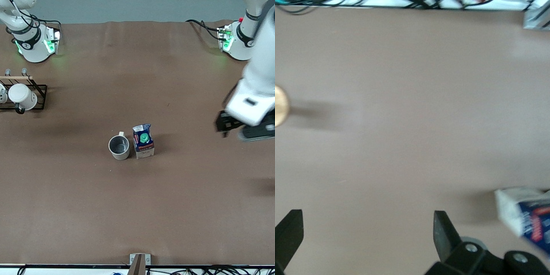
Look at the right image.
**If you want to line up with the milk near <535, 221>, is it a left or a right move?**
Right.

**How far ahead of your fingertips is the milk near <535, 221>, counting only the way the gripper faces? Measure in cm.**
22.0 cm.

